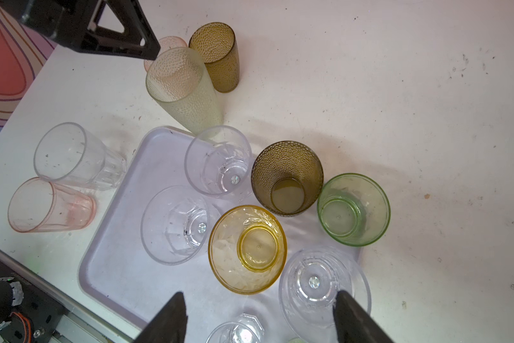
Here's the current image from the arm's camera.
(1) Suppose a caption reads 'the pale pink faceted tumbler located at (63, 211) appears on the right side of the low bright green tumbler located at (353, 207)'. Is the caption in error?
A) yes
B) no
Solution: A
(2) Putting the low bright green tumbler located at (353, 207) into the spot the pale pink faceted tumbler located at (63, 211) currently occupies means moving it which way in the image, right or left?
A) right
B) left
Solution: B
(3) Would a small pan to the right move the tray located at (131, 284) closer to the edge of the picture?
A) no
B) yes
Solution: B
